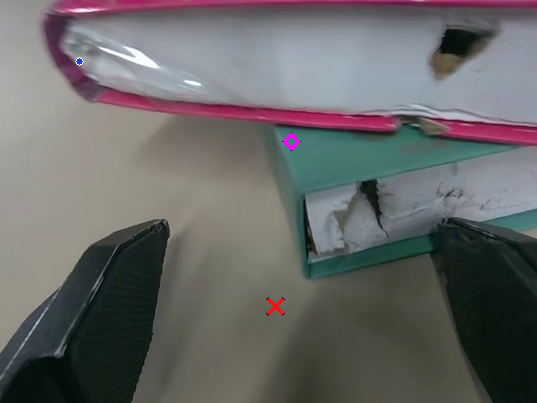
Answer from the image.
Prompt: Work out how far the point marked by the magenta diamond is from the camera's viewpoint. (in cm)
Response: It's 9.0 cm away.

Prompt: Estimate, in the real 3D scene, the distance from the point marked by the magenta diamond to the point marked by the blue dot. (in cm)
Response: About 5.8 cm.

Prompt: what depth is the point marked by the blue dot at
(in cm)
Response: Around 9.6 cm.

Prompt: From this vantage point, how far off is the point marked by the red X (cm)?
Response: I'd say 9.9 cm.

